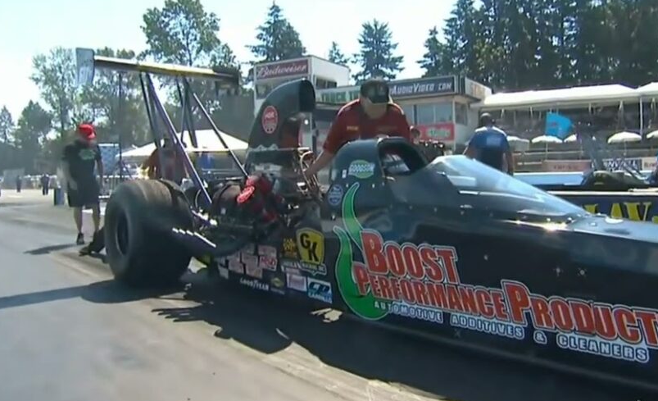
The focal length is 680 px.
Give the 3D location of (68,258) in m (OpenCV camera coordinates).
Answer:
(-3.19, 0.71, 8.53)

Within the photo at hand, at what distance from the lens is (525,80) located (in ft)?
198

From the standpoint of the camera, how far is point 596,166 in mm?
16290

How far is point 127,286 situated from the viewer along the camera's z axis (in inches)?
261

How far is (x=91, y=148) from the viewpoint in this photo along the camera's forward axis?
32.9 ft

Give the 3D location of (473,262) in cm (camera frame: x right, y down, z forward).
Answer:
(84, 36, 393)

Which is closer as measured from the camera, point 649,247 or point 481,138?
point 649,247

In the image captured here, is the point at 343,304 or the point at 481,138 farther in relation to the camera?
the point at 481,138

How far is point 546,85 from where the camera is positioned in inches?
2347

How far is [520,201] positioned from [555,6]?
64.5 metres

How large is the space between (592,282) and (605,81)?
6075cm

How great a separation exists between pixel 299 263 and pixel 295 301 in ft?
1.46

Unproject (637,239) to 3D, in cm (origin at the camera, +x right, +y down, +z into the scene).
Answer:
(155, 20, 334)

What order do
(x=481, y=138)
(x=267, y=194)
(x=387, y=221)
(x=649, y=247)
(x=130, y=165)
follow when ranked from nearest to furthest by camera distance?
1. (x=649, y=247)
2. (x=387, y=221)
3. (x=267, y=194)
4. (x=481, y=138)
5. (x=130, y=165)

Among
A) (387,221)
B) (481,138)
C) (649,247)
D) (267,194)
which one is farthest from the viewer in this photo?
(481,138)

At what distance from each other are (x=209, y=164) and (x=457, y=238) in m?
5.06

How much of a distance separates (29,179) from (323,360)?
66.8 m

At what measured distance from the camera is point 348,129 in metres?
5.55

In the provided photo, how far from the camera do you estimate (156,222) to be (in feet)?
21.2

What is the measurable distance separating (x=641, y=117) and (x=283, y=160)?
34.3 m

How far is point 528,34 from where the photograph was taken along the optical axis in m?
61.4

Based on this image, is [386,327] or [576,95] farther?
[576,95]

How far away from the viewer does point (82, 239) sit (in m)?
9.92
